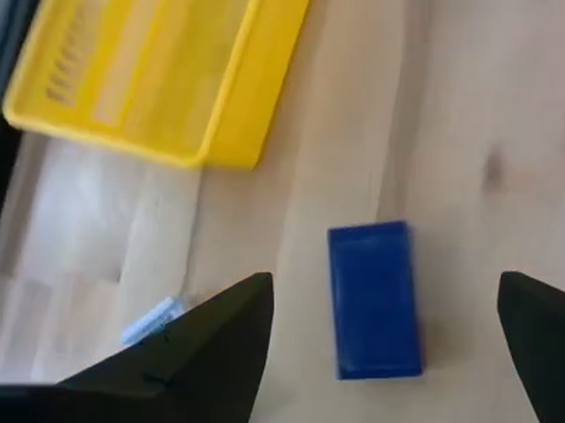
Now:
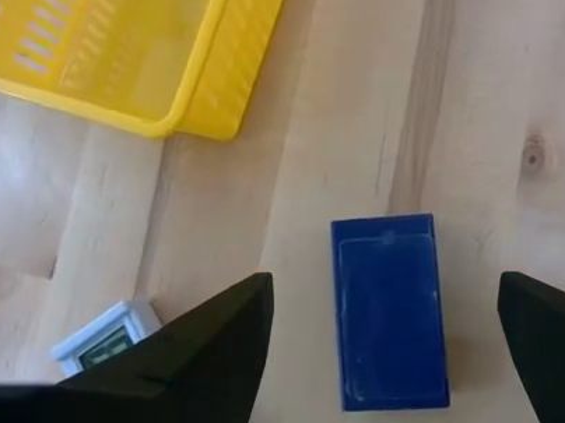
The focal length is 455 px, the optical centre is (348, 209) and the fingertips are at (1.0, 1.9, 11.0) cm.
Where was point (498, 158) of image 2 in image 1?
[464, 173]
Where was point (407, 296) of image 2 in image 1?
[388, 286]
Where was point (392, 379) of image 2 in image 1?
[377, 353]
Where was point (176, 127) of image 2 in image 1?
[207, 161]
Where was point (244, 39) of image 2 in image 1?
[259, 89]
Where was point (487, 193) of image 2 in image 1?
[456, 201]
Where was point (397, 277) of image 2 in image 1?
[379, 271]
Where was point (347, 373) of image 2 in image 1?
[341, 350]
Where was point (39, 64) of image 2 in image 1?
[109, 119]
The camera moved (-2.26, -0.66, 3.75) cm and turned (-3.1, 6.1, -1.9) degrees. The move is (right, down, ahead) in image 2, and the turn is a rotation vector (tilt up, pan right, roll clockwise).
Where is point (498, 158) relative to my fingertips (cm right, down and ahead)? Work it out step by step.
Same point in image 1: (464, 173)
Lens distortion: small
Corrected for the turn = (464, 173) rotated by (3.1, -6.1, 1.9) degrees = (416, 152)
Parallax in x = 416 - 498 = -82 px
Pixels from centre = 416 - 348 = 68 px
Depth = (focal length * move right - pixels from centre * move ahead) / parallax = (455 * (-2.26) - 68 * 3.75) / (-82) = (-1028.3 - 255) / (-82) = -1283.3 / (-82) = 15.6 cm
Right of the camera = (x - centre x) * depth / focal length = (498 - 348) * 15.6 / 455 = 5.1 cm
Down from the camera = (y - centre y) * depth / focal length = (158 - 209) * 15.6 / 455 = -1.7 cm
From the fingertips = (right, down, depth) - fingertips = (5.1, -1.7, 15.6) - (1.0, 1.9, 11.0) = (4.1, -3.6, 4.6) cm
Is that point where the fingertips would close? no
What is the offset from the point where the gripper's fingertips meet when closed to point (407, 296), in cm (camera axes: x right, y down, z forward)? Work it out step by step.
Same point in image 1: (388, 286)
Lens distortion: small
Corrected for the turn = (388, 286) rotated by (3.1, -6.1, 1.9) degrees = (337, 261)
Parallax in x = 337 - 407 = -70 px
Pixels from centre = 337 - 348 = -11 px
Depth = (focal length * move right - pixels from centre * move ahead) / parallax = (455 * (-2.26) - (-11) * 3.75) / (-70) = (-1028.3 - (-41.25)) / (-70) = -987.05 / (-70) = 14.1 cm
Right of the camera = (x - centre x) * depth / focal length = (407 - 348) * 14.1 / 455 = 1.8 cm
Down from the camera = (y - centre y) * depth / focal length = (296 - 209) * 14.1 / 455 = 2.7 cm
From the fingertips = (right, down, depth) - fingertips = (1.8, 2.7, 14.1) - (1.0, 1.9, 11.0) = (0.8, 0.8, 3.1) cm
Is that point where the fingertips would close? no
